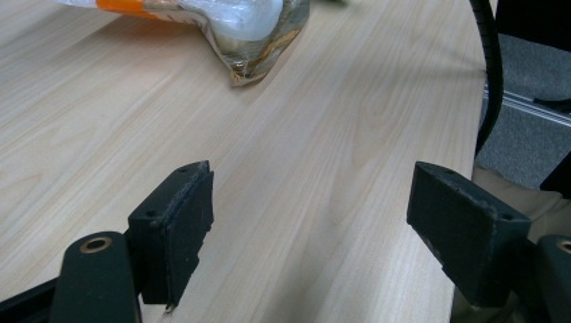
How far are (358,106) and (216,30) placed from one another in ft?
0.386

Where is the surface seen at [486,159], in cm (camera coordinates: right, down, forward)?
(68.2, -0.8, 98.4)

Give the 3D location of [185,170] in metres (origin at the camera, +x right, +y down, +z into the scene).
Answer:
(-0.032, 0.003, 0.094)

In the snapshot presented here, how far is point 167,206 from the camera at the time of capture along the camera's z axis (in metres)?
0.072

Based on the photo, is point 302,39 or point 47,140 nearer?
point 47,140

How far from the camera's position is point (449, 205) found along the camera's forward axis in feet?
0.268

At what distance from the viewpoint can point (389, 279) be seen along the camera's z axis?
15.1 cm

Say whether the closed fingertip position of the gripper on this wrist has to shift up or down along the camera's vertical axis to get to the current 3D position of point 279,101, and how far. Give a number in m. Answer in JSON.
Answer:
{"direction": "up", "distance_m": 0.052}

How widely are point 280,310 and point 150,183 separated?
0.343 ft

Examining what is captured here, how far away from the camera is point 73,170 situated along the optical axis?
178mm

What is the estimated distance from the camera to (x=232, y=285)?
0.479ft

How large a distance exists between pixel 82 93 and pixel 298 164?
169 mm

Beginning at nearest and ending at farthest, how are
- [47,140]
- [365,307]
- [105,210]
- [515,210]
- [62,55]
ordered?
[515,210] → [365,307] → [105,210] → [47,140] → [62,55]

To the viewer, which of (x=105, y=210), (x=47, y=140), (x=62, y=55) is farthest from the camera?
(x=62, y=55)

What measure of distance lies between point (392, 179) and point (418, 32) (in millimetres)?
173

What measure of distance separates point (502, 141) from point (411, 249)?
1.119 meters

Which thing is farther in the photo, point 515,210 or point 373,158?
point 373,158

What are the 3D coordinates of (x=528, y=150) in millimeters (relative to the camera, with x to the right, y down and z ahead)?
(845, -41, 1008)

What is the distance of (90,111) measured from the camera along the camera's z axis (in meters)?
0.205

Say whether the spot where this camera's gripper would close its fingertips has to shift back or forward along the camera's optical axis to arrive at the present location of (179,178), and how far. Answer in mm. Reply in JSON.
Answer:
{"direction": "back", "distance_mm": 26}

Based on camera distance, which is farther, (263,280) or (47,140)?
(47,140)

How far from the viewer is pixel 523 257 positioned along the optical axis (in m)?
0.067

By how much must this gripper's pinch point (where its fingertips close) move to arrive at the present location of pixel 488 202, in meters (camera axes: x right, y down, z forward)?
(0.041, 0.003, -0.041)

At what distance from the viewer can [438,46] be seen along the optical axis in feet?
0.875

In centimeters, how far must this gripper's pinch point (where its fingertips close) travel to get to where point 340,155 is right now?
8.5

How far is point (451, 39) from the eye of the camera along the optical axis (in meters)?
0.274

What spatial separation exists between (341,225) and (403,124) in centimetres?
9.4
